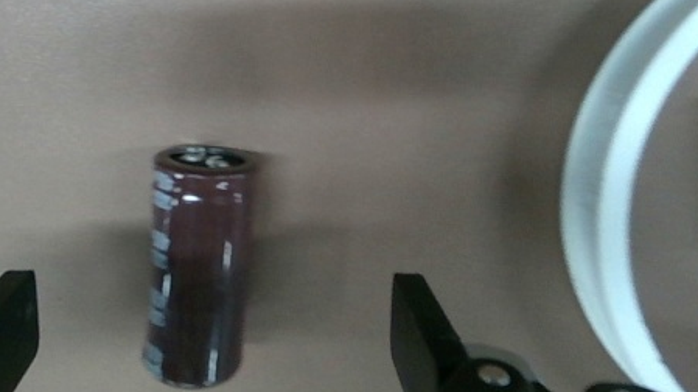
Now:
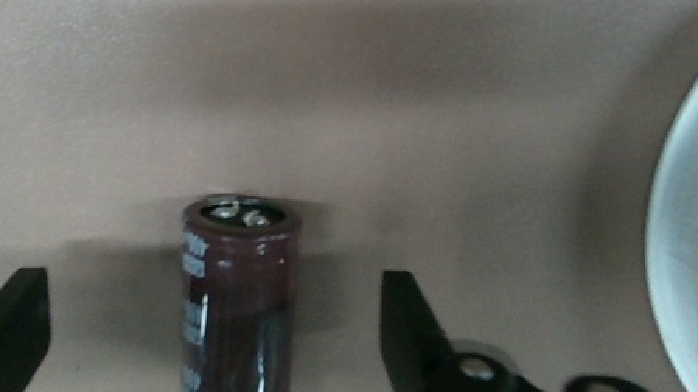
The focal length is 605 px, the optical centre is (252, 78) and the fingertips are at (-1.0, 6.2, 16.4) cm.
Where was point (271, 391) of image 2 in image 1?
[227, 313]
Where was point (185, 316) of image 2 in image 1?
[153, 244]
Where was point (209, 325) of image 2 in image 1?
[172, 254]
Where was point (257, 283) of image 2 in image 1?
[216, 216]
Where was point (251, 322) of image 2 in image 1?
[210, 251]
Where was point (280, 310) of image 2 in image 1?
[236, 242]
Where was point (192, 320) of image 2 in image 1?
[158, 246]
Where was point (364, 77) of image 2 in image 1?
[329, 72]
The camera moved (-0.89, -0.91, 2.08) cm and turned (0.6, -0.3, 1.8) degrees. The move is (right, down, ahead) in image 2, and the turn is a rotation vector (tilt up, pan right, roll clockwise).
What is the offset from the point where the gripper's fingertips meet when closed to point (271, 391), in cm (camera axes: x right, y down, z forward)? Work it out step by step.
In image 1: (227, 313)
Lens distortion: small
Corrected for the turn = (227, 313) rotated by (-0.6, 0.3, -1.8) degrees = (238, 321)
Shift in y = 321 - 391 = -70 px
Pixels from centre = 321 - 78 = 243 px
Depth = (focal length * move down - pixels from centre * move ahead) / shift = (605 * (-0.91) - 243 * 2.08) / (-70) = (-550.55 - 505.44) / (-70) = -1055.99 / (-70) = 15.1 cm
Right of the camera = (x - centre x) * depth / focal length = (271 - 252) * 15.1 / 605 = 0.5 cm
Down from the camera = (y - centre y) * depth / focal length = (391 - 78) * 15.1 / 605 = 7.8 cm
From the fingertips = (right, down, depth) - fingertips = (0.5, 7.8, 15.1) - (-1.0, 6.2, 16.4) = (1.5, 1.6, -1.3) cm
Between the fingers? maybe
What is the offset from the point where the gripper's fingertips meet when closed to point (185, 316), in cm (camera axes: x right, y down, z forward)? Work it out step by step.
In image 1: (153, 244)
Lens distortion: small
Corrected for the turn = (153, 244) rotated by (-0.6, 0.3, -1.8) degrees = (161, 254)
Shift in y = 254 - 316 = -62 px
Pixels from centre = 254 - 78 = 176 px
Depth = (focal length * move down - pixels from centre * move ahead) / shift = (605 * (-0.91) - 176 * 2.08) / (-62) = (-550.55 - 366.08) / (-62) = -916.63 / (-62) = 14.8 cm
Right of the camera = (x - centre x) * depth / focal length = (185 - 252) * 14.8 / 605 = -1.6 cm
Down from the camera = (y - centre y) * depth / focal length = (316 - 78) * 14.8 / 605 = 5.8 cm
From the fingertips = (right, down, depth) - fingertips = (-1.6, 5.8, 14.8) - (-1.0, 6.2, 16.4) = (-0.6, -0.4, -1.6) cm
Between the fingers? yes
